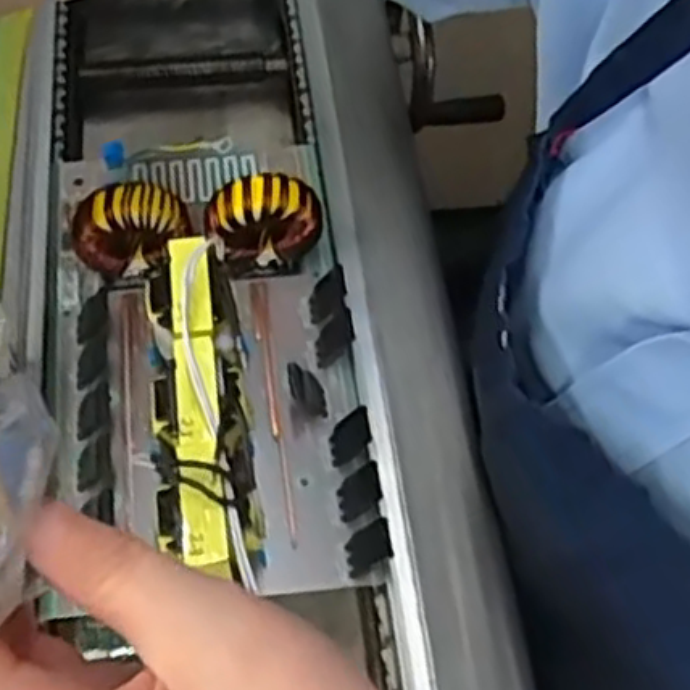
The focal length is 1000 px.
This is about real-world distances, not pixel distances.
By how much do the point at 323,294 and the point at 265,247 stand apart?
34mm

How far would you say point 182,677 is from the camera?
0.20 metres

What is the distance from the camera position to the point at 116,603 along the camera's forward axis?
0.673 ft

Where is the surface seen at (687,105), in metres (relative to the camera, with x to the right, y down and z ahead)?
(0.089, -0.063, 0.264)

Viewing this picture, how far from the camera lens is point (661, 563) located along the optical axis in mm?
275

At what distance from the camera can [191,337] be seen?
394 mm

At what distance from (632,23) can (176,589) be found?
0.20m

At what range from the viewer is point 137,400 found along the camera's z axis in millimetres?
434

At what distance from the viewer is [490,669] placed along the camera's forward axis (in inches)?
14.74

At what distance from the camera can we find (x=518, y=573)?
379 mm

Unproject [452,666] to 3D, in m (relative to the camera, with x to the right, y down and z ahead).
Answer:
(0.038, 0.115, 0.375)

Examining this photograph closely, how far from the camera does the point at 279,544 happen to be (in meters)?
0.41

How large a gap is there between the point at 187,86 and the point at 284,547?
338 mm

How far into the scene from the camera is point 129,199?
0.42m

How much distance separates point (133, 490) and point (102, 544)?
20.6cm

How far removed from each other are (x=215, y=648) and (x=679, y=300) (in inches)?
5.35

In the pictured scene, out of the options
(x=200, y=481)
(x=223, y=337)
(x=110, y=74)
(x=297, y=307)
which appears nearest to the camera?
(x=200, y=481)

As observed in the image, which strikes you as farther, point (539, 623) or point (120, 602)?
point (539, 623)

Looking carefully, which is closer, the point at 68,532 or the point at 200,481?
the point at 68,532

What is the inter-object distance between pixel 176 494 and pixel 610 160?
189 millimetres

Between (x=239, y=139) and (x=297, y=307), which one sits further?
(x=239, y=139)

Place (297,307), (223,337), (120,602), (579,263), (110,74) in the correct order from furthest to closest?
(110,74) > (297,307) > (223,337) > (579,263) > (120,602)

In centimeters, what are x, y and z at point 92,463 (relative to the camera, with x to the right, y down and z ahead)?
(-10.3, 4.8, 40.5)
